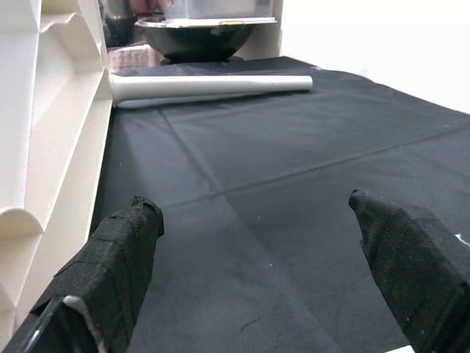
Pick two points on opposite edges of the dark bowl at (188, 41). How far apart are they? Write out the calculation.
True size ≈ 29.9 cm
Edges: (145, 38), (242, 45)
Apparent size = √((242 − 145)² + (45 − 38)²) = 97 px
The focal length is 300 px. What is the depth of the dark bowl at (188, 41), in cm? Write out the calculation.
Depth = focal length × true size ÷ apparent size = 300 × 29.9 ÷ 97 = 92.5 cm
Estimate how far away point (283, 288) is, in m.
0.221
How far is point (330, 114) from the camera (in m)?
0.532
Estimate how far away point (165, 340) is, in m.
0.188
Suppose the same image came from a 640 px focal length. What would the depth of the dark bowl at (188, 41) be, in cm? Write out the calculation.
Depth = focal length × true size ÷ apparent size = 640 × 29.9 ÷ 97 = 197.3 cm
